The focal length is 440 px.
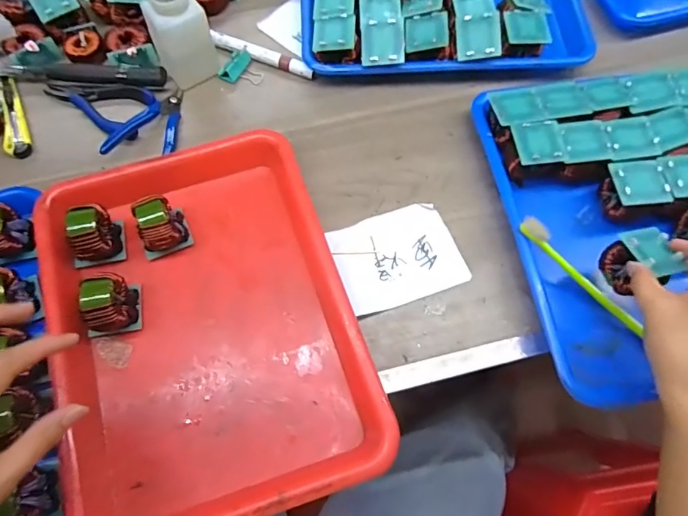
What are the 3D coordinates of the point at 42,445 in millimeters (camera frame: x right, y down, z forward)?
(-174, 108, 240)

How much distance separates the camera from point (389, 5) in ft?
1.710

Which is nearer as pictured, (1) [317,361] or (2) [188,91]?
(1) [317,361]

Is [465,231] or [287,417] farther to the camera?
[465,231]

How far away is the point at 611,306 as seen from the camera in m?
0.399

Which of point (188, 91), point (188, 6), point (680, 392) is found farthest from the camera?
point (188, 91)

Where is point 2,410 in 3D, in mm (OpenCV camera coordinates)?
(-259, 116, 316)

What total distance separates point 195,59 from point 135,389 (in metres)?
0.358

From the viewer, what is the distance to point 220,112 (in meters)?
0.520

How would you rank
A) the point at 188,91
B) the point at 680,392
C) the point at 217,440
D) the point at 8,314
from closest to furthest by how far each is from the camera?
the point at 8,314, the point at 680,392, the point at 217,440, the point at 188,91

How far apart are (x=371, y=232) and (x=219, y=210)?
0.526 feet

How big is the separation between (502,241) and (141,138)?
0.408 meters

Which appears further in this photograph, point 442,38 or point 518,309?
point 442,38

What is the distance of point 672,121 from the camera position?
1.520 feet

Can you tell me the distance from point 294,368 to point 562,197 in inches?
12.94

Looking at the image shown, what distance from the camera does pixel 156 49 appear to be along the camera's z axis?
1.663ft

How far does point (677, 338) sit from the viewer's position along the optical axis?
1.045 ft

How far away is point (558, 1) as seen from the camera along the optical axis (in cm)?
58.1

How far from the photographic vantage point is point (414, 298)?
0.423 m

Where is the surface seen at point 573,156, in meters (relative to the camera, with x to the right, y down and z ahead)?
(0.219, -0.096, 0.442)

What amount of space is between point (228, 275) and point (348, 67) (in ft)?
0.891

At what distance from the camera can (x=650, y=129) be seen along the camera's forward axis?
45.9 cm

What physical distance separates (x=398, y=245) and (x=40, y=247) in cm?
33.9
